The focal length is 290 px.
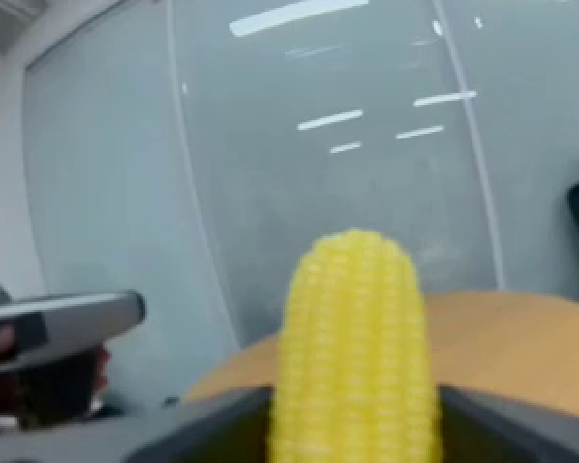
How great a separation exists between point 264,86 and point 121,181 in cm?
75.4

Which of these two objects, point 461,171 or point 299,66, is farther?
point 299,66

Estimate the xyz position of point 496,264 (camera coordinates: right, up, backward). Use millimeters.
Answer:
(766, -118, -909)

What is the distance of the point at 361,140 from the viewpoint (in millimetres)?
1014

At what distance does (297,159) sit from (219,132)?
1.092 ft

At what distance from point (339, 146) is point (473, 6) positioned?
808mm

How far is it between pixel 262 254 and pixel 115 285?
777 millimetres

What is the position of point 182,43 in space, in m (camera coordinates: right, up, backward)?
(-0.483, 0.800, -1.157)

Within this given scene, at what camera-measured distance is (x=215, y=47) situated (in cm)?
112.2

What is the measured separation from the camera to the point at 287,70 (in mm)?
1060

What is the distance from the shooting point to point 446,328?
0.65 meters

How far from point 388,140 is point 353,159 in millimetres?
145

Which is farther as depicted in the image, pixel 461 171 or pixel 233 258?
pixel 233 258

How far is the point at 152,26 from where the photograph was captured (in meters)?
1.19

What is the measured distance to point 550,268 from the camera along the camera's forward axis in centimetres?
84.9

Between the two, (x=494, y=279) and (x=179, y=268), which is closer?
(x=494, y=279)

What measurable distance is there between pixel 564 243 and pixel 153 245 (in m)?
1.71

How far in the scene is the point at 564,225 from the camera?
0.83 metres

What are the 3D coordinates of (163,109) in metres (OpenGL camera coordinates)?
(-0.544, 0.513, -1.199)

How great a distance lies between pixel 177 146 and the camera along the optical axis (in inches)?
47.03

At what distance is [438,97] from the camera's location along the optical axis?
930 mm
